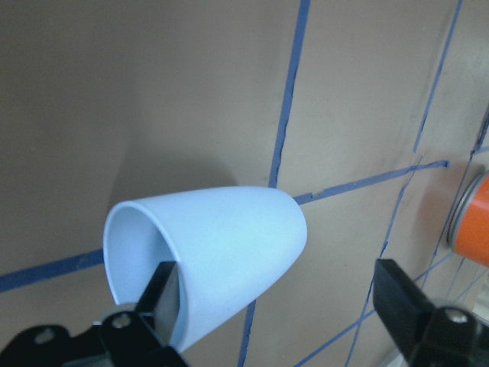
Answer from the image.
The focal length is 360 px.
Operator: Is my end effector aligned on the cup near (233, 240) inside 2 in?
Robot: Yep
